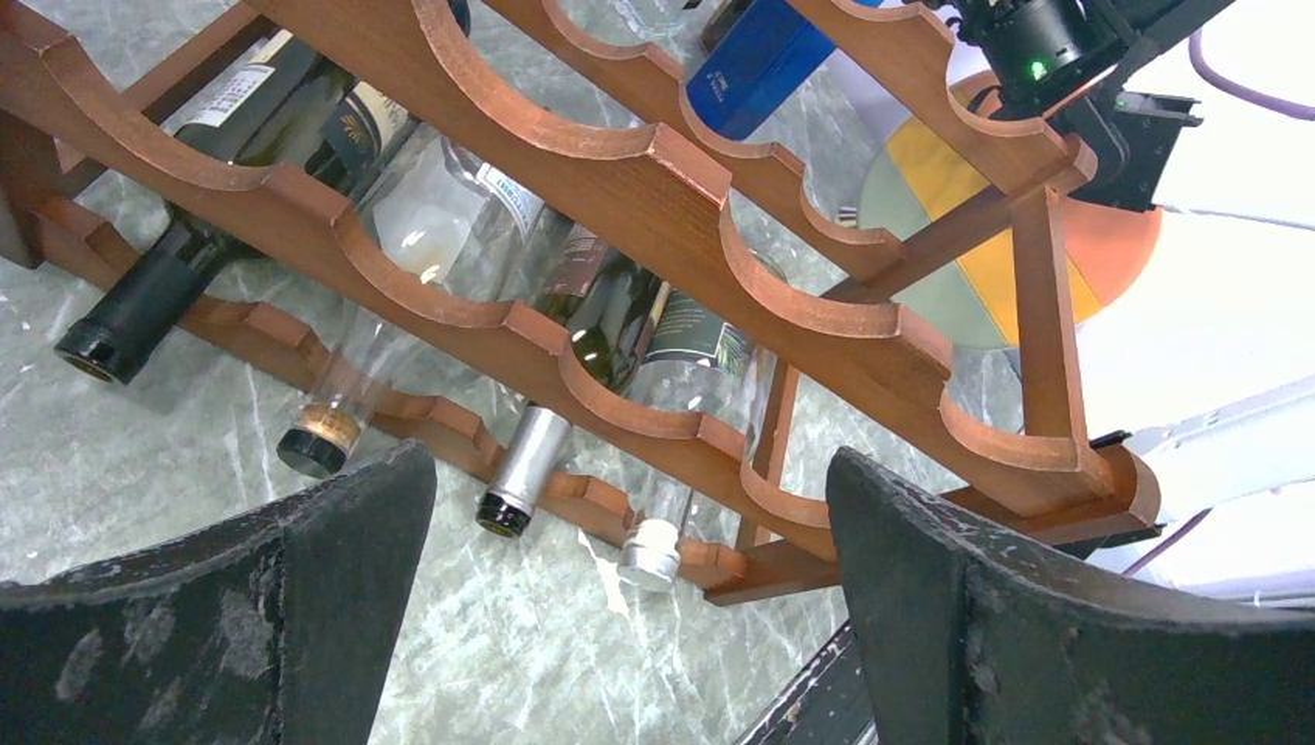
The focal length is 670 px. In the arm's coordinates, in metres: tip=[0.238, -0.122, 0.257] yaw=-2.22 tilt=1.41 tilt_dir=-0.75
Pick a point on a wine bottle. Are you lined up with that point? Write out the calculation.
Wine bottle: pixel (600, 295)
Where the gripper would land if lowered vertically: (387, 607)
Offset right in the picture: about 0.070 m
Offset up in the picture: about 0.170 m
Picture right, in the arm's axes = (cos(yaw), sin(yaw)) = (cos(-2.22), sin(-2.22)) = (-0.605, -0.797)
Picture up, in the arm's axes = (-sin(yaw), cos(yaw)) = (0.797, -0.605)
Move = offset right * picture right + offset up * picture up = 0.070 * (-0.605, -0.797) + 0.170 * (0.797, -0.605) = (0.093, -0.159) m
Goal = tip + move = (0.238, -0.122) + (0.093, -0.159) = (0.331, -0.281) m
Length of the move = sqrt(0.093^2 + (-0.159)^2) = 0.184 m
Lined up (within 0.02 m)? 0.184 >= 0.02, so no
